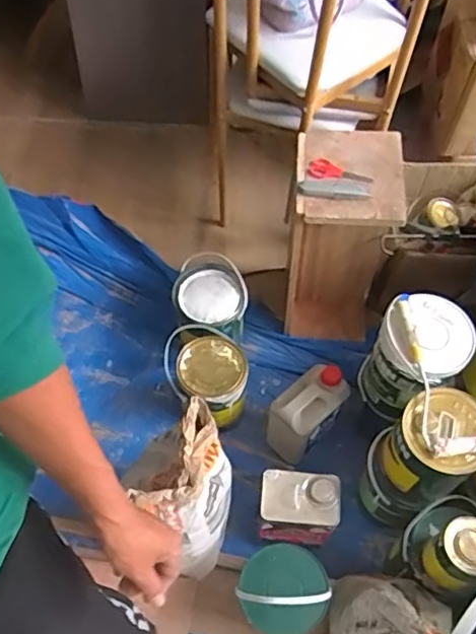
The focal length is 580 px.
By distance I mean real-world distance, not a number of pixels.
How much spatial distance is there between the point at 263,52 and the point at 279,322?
2.298ft

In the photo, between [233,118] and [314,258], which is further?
[233,118]

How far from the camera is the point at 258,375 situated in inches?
65.97

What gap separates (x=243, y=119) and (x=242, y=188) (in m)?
0.44

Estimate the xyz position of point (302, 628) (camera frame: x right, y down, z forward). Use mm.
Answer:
(125, 596, 1023)

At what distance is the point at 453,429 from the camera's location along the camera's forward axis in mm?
1044

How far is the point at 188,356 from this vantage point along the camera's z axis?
1.42 metres

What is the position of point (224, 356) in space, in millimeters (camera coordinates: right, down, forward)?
(-31, 100, 1372)

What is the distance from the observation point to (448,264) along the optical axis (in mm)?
1499

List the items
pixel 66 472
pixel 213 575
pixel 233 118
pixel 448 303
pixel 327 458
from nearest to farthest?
pixel 66 472 → pixel 448 303 → pixel 213 575 → pixel 327 458 → pixel 233 118

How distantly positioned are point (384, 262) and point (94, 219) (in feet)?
3.06

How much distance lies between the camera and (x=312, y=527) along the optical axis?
3.837ft

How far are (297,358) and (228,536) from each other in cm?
56.0

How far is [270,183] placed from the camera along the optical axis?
212.2cm

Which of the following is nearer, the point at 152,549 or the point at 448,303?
the point at 152,549

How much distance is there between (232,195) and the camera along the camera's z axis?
2152 mm

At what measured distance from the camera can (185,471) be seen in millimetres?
1016

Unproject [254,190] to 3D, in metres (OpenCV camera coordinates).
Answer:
(0.057, -0.422, 2.122)

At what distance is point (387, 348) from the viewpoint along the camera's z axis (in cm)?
116.3

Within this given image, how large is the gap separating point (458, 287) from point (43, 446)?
1.24 meters

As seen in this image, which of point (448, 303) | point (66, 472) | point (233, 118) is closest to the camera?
point (66, 472)

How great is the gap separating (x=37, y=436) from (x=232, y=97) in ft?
4.48
